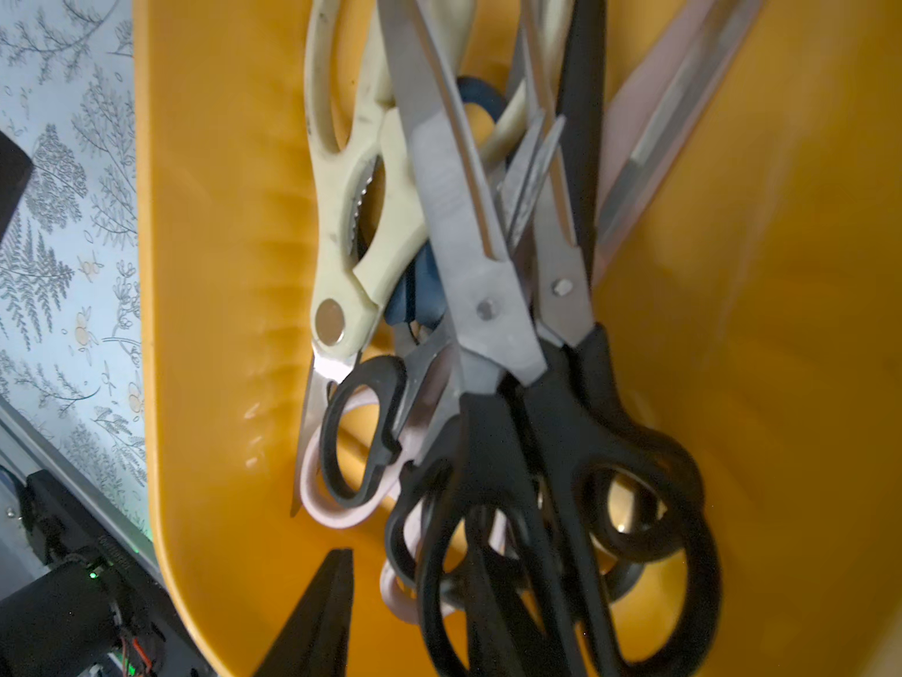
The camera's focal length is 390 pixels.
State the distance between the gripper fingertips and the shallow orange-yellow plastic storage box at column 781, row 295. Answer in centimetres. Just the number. 10.8
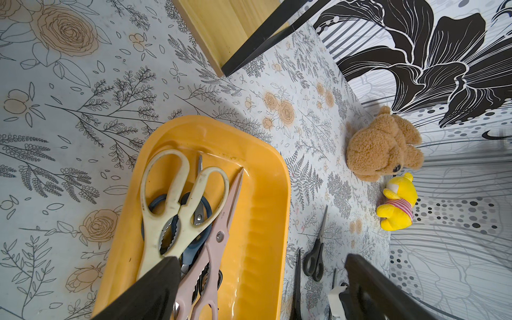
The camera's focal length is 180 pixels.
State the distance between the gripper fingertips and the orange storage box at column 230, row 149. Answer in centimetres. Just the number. 14.4
